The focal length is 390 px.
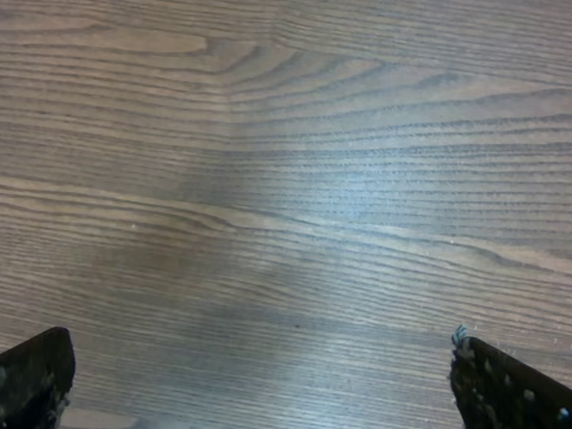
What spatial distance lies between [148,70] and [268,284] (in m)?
0.181

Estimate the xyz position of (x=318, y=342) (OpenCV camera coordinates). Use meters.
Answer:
(0.023, 0.093, 0.282)

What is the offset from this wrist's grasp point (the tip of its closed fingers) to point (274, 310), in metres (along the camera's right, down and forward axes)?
(-0.003, 0.036, 0.187)

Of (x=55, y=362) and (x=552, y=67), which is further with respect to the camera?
(x=552, y=67)

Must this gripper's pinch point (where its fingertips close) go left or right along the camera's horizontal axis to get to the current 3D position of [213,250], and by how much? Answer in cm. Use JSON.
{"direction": "left", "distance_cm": 4.8}

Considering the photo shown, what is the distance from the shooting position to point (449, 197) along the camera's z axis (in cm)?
28.7

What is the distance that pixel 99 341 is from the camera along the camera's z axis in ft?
0.910

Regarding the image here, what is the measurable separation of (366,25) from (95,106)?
0.685 feet

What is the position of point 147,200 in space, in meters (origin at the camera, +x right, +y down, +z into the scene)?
(-0.102, -0.010, 0.280)

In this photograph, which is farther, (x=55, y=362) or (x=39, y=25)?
(x=39, y=25)

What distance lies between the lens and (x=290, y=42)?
0.285 meters

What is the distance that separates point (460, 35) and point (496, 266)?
0.564 ft

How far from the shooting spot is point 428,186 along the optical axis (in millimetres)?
287

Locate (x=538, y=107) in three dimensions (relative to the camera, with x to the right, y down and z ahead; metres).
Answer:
(0.185, -0.078, 0.290)

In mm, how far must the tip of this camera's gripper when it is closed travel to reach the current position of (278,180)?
197

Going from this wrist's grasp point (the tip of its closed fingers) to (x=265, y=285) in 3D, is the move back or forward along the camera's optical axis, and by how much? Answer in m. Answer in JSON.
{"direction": "forward", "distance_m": 0.187}

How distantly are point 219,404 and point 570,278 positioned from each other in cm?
27.2

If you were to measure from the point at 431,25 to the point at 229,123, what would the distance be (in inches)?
6.54

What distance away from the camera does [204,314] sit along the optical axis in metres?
0.280

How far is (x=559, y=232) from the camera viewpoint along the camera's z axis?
0.289 metres

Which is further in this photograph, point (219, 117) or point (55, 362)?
point (219, 117)

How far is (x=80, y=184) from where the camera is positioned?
10.98 inches

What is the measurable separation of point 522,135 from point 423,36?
0.103 meters

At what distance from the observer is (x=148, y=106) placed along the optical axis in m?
0.281

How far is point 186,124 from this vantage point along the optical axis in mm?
282
